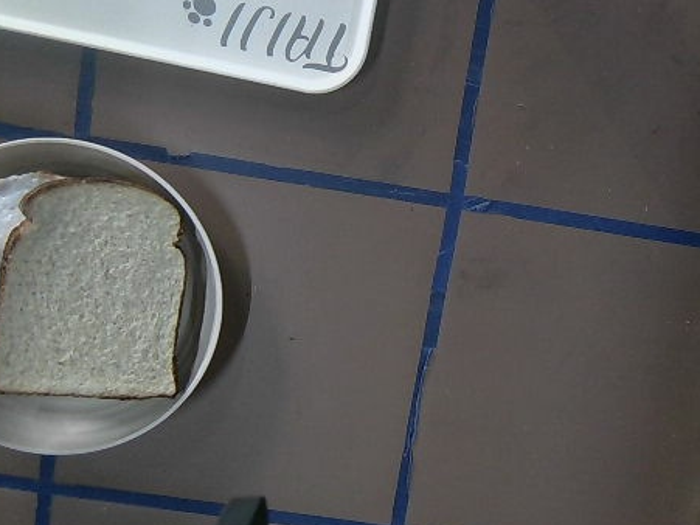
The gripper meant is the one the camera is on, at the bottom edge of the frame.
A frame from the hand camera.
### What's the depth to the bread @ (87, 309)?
about 44.9 cm

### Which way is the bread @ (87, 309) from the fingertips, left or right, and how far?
left by 22.8 cm

